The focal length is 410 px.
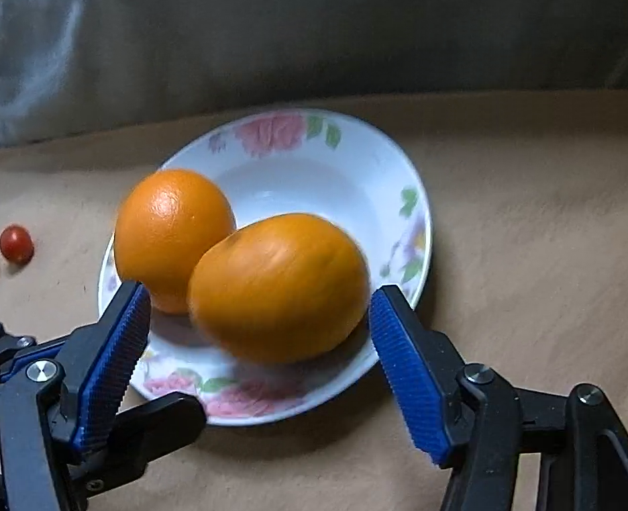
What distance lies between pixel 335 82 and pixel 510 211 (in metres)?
0.131

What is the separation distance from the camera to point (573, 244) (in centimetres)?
17.9

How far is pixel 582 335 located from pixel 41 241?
376mm

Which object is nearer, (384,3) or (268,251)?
(268,251)

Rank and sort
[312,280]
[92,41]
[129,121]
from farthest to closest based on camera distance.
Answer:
1. [129,121]
2. [92,41]
3. [312,280]

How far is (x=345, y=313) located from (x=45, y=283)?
24.1 centimetres

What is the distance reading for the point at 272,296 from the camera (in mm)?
137

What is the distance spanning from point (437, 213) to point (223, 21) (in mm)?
162

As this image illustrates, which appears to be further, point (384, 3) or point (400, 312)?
point (384, 3)

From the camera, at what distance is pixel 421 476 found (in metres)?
0.152

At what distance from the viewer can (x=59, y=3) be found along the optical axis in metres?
0.202

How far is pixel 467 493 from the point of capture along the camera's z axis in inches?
2.17

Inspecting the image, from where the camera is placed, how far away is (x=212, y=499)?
0.166m

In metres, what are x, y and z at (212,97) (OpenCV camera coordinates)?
(-0.068, -0.106, 0.259)

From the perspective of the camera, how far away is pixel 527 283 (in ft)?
0.588

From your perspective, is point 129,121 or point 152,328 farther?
point 129,121

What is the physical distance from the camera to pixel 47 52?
0.781 ft

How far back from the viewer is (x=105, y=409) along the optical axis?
0.254 feet

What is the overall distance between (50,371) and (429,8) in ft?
0.738

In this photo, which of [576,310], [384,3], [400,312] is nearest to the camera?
[400,312]

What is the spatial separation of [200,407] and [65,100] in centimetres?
28.0

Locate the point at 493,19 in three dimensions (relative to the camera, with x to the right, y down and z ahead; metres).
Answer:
(0.102, -0.120, 0.182)

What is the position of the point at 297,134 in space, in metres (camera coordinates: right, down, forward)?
(-0.009, -0.071, 0.238)
